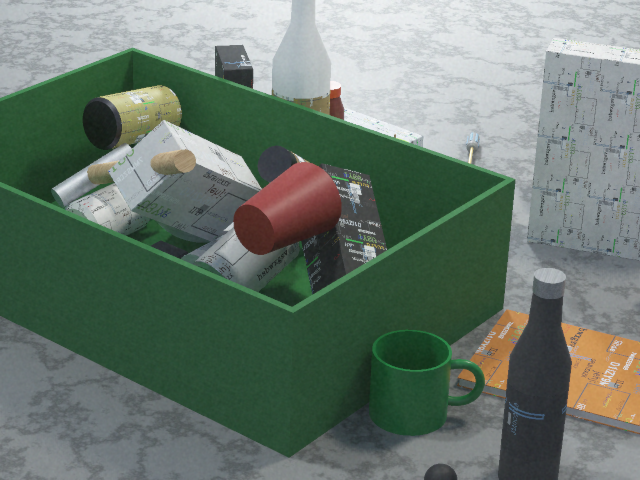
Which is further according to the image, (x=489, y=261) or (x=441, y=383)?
(x=489, y=261)

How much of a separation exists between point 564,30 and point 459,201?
0.951 m

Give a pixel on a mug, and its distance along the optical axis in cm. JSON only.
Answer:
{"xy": [415, 390], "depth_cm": 170.2}

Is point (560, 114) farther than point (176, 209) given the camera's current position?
Yes

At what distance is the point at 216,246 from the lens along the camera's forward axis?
6.133ft

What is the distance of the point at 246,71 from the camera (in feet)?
7.004

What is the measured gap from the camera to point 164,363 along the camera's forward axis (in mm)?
1758

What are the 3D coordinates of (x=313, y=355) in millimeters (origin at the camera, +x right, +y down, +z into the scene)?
(-6, 115, 1661)

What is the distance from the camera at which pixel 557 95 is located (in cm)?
202.1

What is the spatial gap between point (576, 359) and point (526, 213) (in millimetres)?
380

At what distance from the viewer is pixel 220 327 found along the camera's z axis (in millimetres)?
1681

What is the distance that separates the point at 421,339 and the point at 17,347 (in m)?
0.454

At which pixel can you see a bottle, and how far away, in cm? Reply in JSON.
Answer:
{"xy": [537, 387], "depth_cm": 158.6}

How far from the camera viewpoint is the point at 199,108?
2159 mm

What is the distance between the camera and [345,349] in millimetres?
1707

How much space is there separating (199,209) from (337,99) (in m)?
0.418

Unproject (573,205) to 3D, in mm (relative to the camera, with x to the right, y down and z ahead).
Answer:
(316, -43, 2079)

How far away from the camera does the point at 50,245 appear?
1.810 metres

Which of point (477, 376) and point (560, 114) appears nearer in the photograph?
point (477, 376)
